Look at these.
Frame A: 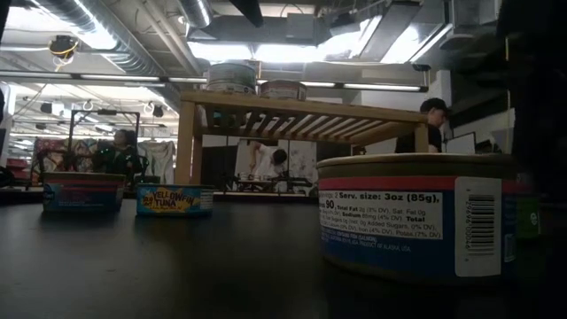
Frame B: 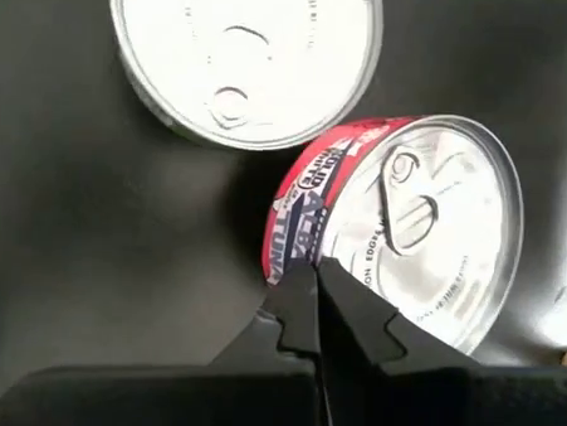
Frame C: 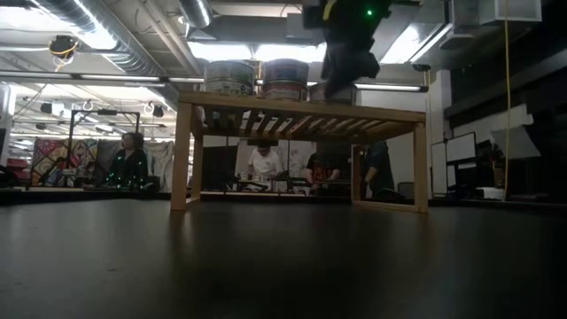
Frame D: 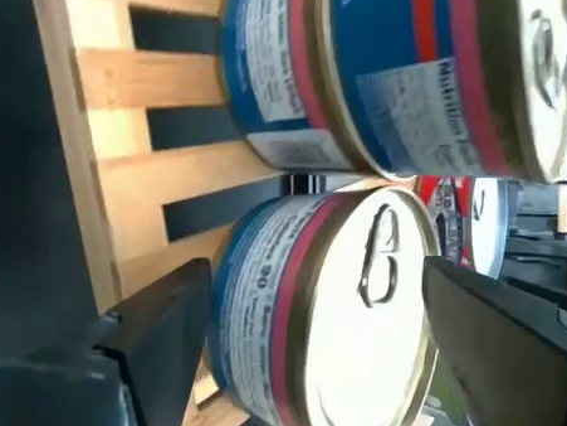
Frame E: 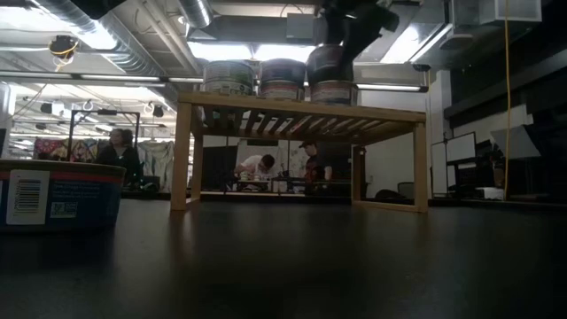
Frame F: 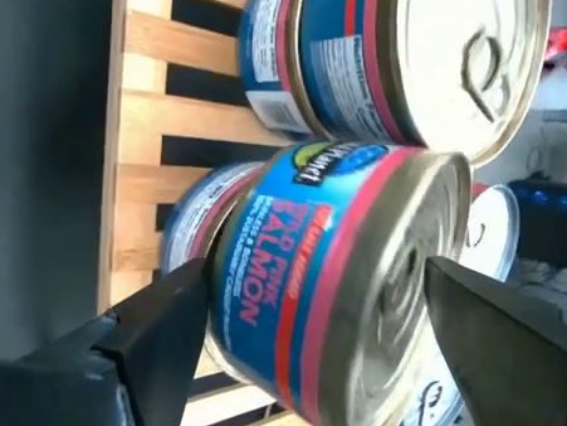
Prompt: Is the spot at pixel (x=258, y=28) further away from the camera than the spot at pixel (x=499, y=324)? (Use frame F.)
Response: Yes

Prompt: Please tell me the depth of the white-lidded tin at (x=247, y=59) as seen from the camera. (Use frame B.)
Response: 12.8 centimetres

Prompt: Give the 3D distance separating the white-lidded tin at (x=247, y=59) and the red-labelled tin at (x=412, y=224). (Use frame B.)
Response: 7.3 centimetres

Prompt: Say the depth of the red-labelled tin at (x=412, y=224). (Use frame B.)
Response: 13.0 centimetres

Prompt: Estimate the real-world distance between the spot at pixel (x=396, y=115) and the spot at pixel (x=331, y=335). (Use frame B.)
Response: 13.1 centimetres

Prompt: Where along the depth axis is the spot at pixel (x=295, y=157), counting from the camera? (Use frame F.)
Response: 11.0 centimetres

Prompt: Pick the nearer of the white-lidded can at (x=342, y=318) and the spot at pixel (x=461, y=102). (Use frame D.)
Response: The spot at pixel (x=461, y=102)

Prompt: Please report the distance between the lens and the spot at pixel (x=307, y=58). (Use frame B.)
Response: 13.6 centimetres

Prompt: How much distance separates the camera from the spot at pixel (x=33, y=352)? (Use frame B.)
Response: 14.1 centimetres

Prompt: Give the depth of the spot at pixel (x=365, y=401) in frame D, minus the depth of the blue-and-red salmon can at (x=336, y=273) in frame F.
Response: 3.9 centimetres

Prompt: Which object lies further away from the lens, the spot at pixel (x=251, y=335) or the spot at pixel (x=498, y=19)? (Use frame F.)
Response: The spot at pixel (x=498, y=19)

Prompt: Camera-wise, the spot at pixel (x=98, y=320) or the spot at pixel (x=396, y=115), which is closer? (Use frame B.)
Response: The spot at pixel (x=98, y=320)

